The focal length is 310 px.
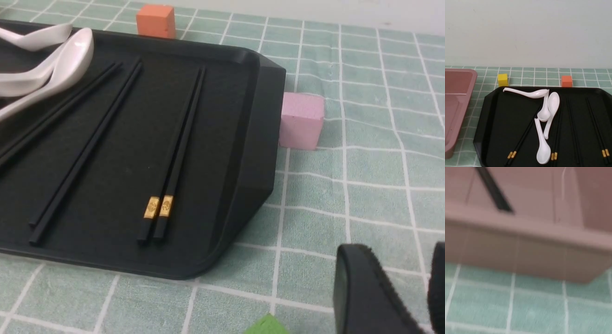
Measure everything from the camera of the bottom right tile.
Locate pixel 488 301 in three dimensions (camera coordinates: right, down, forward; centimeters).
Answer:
(-3.1, 4.1, 25.0)

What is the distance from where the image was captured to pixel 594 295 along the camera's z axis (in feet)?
0.92

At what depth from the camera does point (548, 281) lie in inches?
10.93

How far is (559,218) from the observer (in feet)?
1.14

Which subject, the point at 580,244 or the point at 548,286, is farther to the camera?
the point at 548,286

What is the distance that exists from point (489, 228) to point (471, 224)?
1.1 cm

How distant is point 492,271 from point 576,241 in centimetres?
9.9

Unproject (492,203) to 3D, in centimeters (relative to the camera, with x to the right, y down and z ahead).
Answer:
(-4.0, -5.2, 33.8)

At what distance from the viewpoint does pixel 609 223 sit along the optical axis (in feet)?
0.98

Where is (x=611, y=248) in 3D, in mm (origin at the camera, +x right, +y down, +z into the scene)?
(56, -1, 203)

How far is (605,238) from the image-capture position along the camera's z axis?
0.677 feet

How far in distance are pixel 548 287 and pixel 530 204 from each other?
0.12 meters

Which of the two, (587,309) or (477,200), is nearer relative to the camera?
(587,309)

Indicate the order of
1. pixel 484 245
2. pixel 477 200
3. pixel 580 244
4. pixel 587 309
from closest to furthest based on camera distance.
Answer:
pixel 580 244, pixel 484 245, pixel 587 309, pixel 477 200

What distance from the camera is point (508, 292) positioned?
0.26 metres

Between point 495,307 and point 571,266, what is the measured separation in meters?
0.07

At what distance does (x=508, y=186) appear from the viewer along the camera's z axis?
0.36 meters

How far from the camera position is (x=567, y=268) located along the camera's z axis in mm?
255

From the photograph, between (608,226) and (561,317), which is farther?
(608,226)

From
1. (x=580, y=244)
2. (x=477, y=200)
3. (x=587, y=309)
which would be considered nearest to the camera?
(x=580, y=244)

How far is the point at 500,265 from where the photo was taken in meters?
0.26

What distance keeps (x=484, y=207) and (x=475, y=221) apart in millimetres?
146

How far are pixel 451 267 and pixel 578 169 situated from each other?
24.0 centimetres
